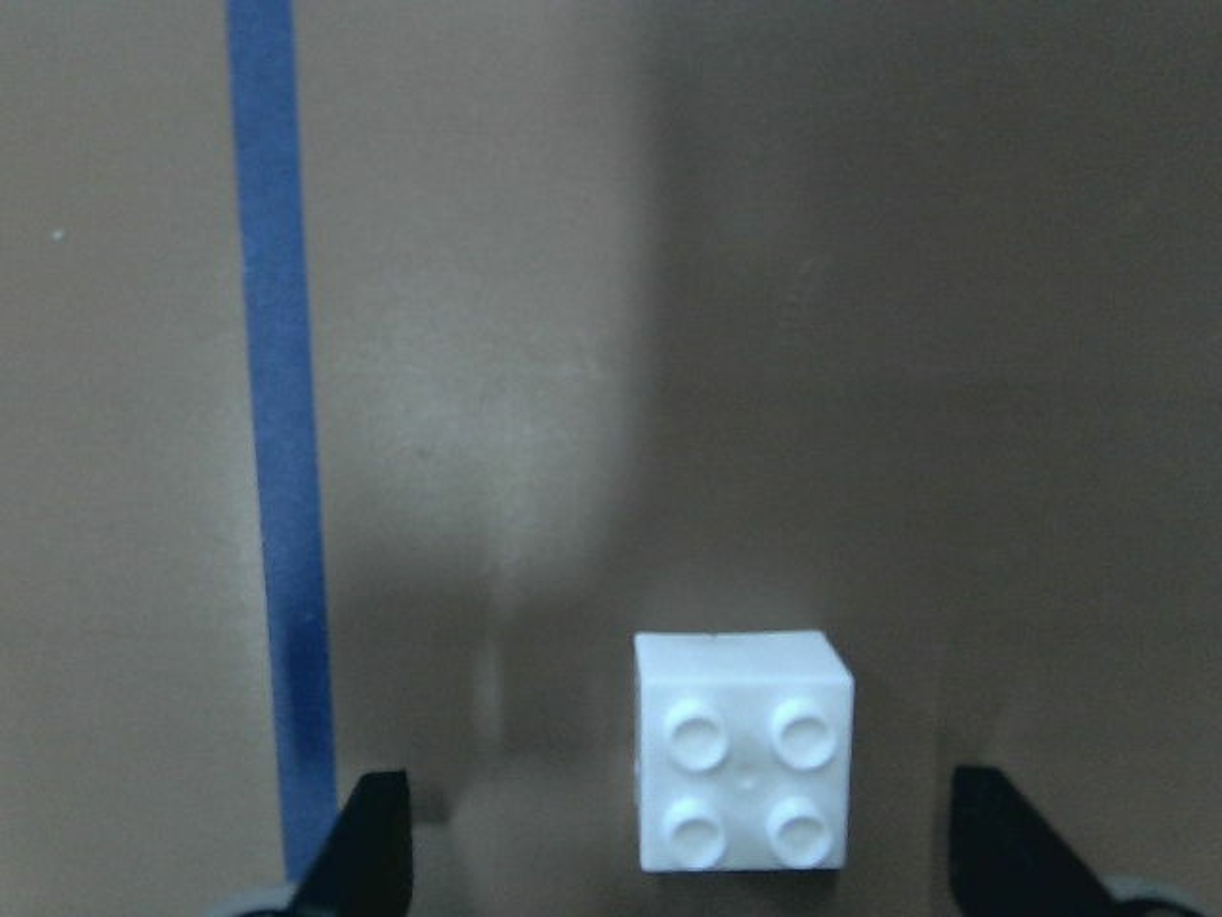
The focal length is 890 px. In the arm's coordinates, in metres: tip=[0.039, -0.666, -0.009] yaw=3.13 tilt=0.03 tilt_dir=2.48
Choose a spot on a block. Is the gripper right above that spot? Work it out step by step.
Block: at (745, 715)
Where the gripper would land: (684, 779)
Gap right in the image ≈ 0.008 m
Gap up in the image ≈ 0.020 m
Image right, in the arm's axes = (cos(yaw), sin(yaw)) = (cos(3.13), sin(3.13)) = (-1.000, 0.012)
Image up, in the arm's axes = (-sin(yaw), cos(yaw)) = (-0.012, -1.000)
Move = gap right × image right + gap up × image up = 0.008 × (-1.000, 0.012) + 0.020 × (-0.012, -1.000) = (-0.008, -0.020) m
Goal = tip + move = (0.039, -0.666) + (-0.008, -0.020) = (0.031, -0.686) m
Length of the move = √((-0.008)² + (-0.020)²) = 0.022 m
Lined up (within 0.02 m)? 0.022 ≥ 0.02, so no
